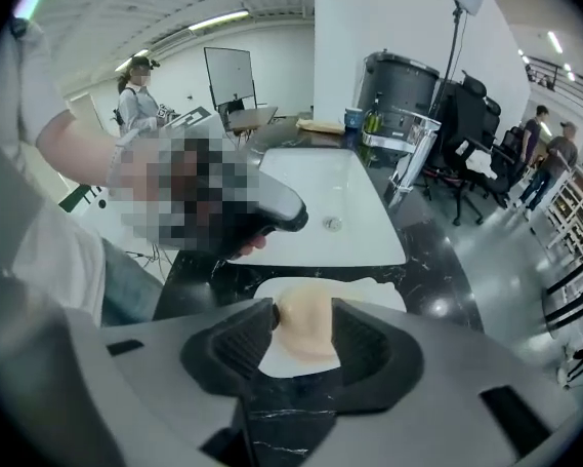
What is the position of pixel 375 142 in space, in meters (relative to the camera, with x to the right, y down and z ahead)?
(0.165, -0.178, 0.250)

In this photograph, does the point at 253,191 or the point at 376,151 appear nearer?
the point at 253,191

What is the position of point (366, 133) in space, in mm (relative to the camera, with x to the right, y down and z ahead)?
(147, -195, 250)

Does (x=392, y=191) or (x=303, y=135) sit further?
(x=303, y=135)

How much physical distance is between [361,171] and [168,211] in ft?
1.509

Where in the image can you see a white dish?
(377, 290)

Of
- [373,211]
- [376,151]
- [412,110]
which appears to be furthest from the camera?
[412,110]

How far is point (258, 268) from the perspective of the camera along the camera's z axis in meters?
0.223

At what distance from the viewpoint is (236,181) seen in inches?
4.49

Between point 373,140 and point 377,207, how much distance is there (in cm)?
14.8

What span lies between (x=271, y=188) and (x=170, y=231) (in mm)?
107

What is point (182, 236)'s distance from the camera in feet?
0.461

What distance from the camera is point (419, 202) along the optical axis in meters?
0.303

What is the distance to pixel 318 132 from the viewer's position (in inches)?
22.18

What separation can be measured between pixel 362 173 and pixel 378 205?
0.137m

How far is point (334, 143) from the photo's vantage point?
1.651 feet

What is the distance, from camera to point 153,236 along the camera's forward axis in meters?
0.122

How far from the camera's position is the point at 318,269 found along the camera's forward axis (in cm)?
22.1
